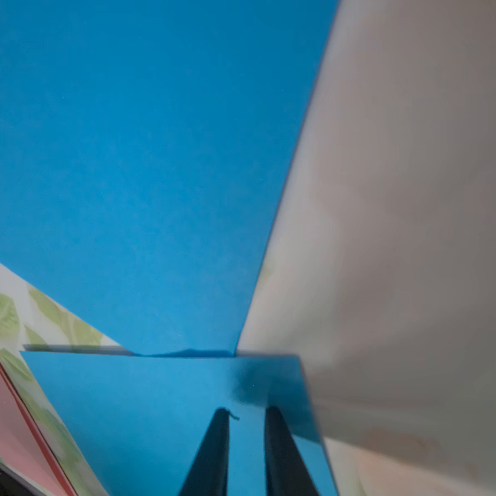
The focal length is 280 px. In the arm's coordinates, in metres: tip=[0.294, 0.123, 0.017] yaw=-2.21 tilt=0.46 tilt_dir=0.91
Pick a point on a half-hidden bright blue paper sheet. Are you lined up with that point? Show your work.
Half-hidden bright blue paper sheet: pixel (136, 407)
Where the gripper would land: (256, 402)
Gap right in the picture ≈ -0.067 m
Gap up in the picture ≈ -0.041 m
Picture right, in the arm's axes = (cos(yaw), sin(yaw)) = (cos(-2.21), sin(-2.21)) = (-0.597, -0.803)
Picture up, in the arm's axes = (-sin(yaw), cos(yaw)) = (0.803, -0.597)
Move = gap right · picture right + gap up · picture up = -0.067 · (-0.597, -0.803) + (-0.041) · (0.803, -0.597) = (0.007, 0.078) m
Target = tip + move = (0.294, 0.123) + (0.007, 0.078) = (0.301, 0.201) m
Distance to move = √(0.007² + 0.078²) = 0.078 m
Lined up (within 0.02 m)? 0.078 ≥ 0.02, so no
